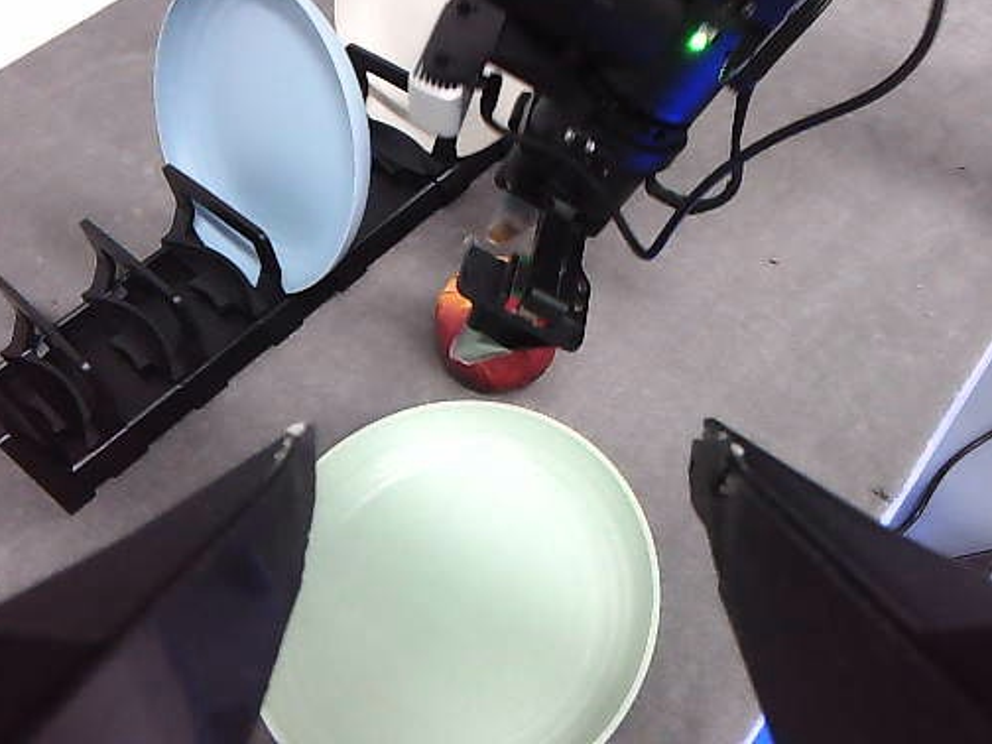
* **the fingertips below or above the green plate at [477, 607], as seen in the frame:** above
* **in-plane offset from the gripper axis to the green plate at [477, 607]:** left: 15mm and down: 242mm
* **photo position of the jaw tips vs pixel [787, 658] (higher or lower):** higher
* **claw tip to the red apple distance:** 389mm
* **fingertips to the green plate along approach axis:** 247mm
